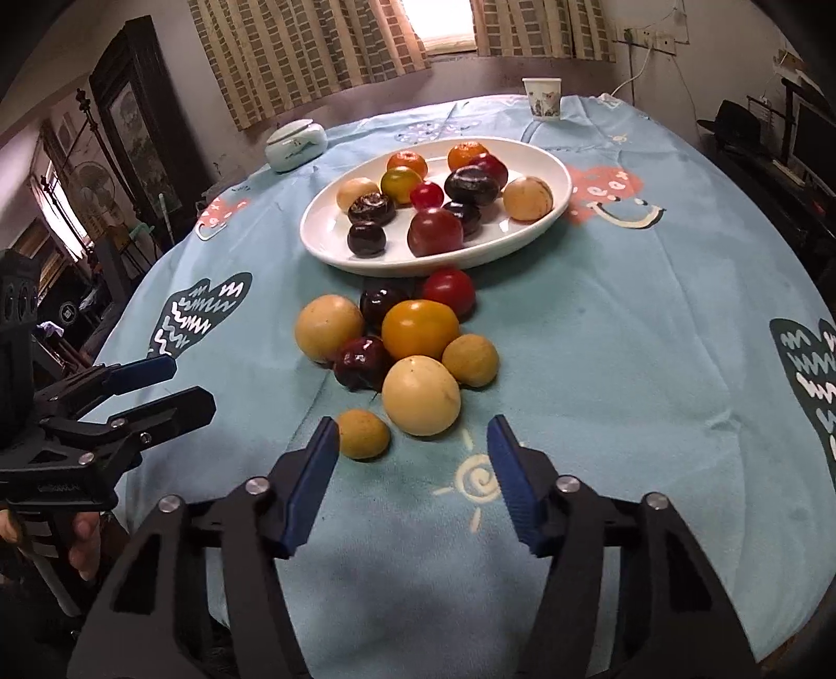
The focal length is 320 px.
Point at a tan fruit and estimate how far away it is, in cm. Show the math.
Pixel: (471, 359)
Endpoints: (453, 340), (492, 379)
Size in the image = √((492 - 453)² + (379 - 340)²) = 55 px
True size ≈ 2.8 cm
Depth = focal length · true size / size in the image = 320 · 2.8 / 55 = 16.3 cm
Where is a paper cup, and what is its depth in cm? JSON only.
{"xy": [544, 93], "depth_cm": 39.3}
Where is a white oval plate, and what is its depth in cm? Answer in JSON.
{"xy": [323, 230], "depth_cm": 29.2}
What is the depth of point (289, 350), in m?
0.22
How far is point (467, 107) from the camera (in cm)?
55.1
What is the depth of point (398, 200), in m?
0.29
